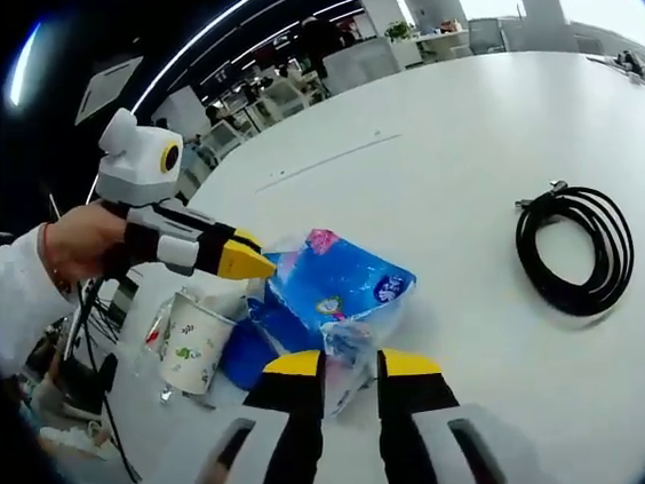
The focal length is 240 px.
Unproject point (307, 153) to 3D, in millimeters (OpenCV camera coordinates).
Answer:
(-34, -183, 480)

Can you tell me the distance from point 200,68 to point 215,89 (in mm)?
2518

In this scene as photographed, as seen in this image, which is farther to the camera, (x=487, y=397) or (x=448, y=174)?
(x=448, y=174)

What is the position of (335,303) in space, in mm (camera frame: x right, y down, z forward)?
(8, 40, 153)

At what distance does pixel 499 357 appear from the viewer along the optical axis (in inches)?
4.19

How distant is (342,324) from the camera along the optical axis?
115 millimetres

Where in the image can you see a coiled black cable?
[574,250]

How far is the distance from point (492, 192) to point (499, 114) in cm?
20.4

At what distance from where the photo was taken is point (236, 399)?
168 mm

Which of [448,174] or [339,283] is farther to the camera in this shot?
[448,174]

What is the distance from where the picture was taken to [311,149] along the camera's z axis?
0.486m

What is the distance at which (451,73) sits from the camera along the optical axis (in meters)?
0.498

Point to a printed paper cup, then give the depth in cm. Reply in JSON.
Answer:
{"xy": [191, 341], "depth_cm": 17.1}

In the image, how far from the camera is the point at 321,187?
0.347 meters

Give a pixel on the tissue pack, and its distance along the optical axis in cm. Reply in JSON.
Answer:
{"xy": [340, 284], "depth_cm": 16.4}

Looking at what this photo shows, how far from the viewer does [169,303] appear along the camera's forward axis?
0.257 meters

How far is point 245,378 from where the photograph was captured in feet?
0.586

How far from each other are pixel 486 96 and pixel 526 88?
11.7cm

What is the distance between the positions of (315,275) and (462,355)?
12.0 centimetres

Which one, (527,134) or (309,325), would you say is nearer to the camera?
(309,325)
